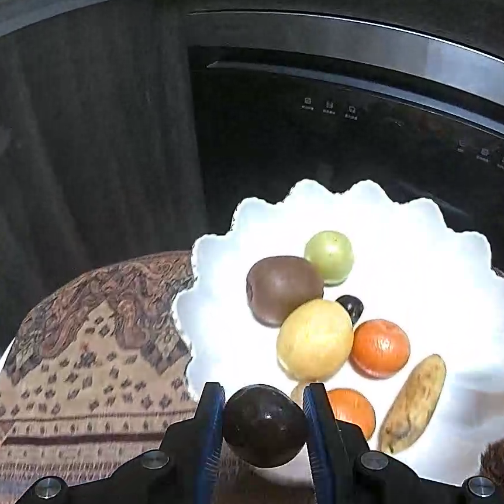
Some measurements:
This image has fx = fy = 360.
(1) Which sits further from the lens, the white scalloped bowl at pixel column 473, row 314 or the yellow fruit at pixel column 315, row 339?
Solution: The white scalloped bowl
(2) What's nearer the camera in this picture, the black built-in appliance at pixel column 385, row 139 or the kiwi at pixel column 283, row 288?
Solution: The kiwi
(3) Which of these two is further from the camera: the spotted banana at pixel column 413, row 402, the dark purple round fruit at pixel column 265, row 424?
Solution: The spotted banana
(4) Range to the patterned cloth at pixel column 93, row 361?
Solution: About 29.3 cm
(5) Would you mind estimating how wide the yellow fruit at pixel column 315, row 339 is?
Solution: About 6.3 cm
